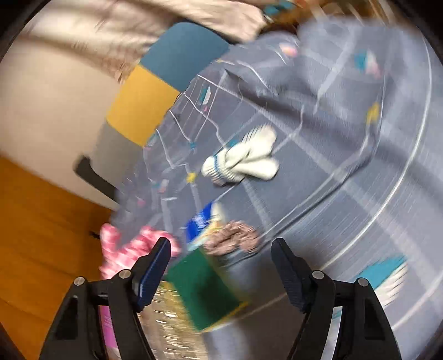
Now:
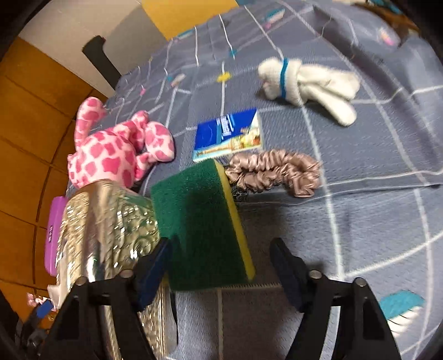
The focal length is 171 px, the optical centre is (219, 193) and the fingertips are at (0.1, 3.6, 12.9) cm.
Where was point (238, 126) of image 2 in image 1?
[206, 218]
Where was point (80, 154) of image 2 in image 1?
[118, 266]
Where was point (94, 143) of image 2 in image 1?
[124, 258]
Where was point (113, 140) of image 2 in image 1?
[136, 253]
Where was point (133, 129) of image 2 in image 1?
[146, 241]
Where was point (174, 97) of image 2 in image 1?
[166, 205]
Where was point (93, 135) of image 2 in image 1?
[119, 252]
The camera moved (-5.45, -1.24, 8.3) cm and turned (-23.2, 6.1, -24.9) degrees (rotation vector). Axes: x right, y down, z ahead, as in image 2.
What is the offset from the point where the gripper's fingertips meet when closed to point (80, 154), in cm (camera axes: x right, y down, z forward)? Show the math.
Match in image 1: (118, 266)
Lens distortion: too large to triangulate
Depth ~ 13.6 cm
Right of the camera ~ -15.1 cm
Down from the camera ~ -4.3 cm
Offset = (right, down, depth) - fingertips = (-15.1, -4.3, 13.6) - (0.1, 3.6, 12.9) = (-15.2, -7.9, 0.7) cm
Between the fingers? no
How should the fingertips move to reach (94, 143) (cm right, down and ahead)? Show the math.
Match in image 1: (124, 258)
Lens distortion: too large to triangulate
Depth ~ 14.2 cm
Right of the camera ~ -13.6 cm
Down from the camera ~ -5.5 cm
Offset = (right, down, depth) - fingertips = (-13.6, -5.5, 14.2) - (0.1, 3.6, 12.9) = (-13.7, -9.1, 1.3) cm
Between the fingers? no
